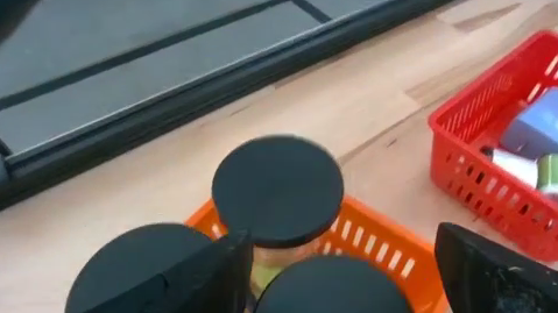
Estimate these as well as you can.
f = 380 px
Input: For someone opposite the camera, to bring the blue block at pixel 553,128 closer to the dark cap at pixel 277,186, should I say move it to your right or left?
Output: Right.
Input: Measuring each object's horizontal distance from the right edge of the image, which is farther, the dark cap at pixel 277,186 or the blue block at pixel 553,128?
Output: The dark cap.
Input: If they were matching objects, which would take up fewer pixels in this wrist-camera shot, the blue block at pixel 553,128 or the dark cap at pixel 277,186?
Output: The blue block.
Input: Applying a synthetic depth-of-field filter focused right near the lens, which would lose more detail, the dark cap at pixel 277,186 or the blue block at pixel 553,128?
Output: The blue block.
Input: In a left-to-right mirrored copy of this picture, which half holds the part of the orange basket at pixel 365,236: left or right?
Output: Left.
